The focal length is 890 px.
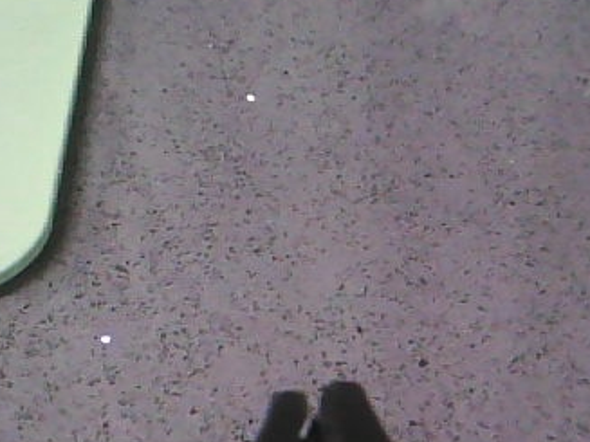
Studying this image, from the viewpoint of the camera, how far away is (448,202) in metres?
0.367

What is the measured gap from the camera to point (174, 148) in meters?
0.400

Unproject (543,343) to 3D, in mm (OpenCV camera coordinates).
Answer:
(89, 44, 319)

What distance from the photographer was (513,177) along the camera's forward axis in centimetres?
37.4

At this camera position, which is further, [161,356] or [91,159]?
[91,159]

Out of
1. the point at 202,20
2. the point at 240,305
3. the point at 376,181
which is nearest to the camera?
the point at 240,305

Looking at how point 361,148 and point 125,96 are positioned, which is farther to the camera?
point 125,96

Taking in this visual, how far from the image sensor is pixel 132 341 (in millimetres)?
331

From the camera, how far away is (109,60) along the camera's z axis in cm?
44.7

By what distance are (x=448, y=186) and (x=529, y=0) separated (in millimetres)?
142

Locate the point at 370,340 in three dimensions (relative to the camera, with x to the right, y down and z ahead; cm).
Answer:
(2.8, 4.4, 32.4)

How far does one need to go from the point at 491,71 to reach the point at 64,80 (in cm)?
20.6

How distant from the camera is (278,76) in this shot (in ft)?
1.409

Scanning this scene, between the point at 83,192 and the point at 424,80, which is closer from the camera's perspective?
the point at 83,192

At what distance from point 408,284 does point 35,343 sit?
14.2 cm

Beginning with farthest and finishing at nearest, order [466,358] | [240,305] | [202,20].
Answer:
[202,20] > [240,305] > [466,358]

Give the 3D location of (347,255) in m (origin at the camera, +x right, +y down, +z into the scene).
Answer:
(0.021, 0.014, 0.352)

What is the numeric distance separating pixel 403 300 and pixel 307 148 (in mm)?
92

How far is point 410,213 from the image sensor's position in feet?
1.196

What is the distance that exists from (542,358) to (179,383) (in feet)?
0.424

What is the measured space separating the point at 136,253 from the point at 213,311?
0.148 ft

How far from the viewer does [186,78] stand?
17.04 inches

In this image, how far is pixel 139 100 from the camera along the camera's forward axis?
1.393 feet
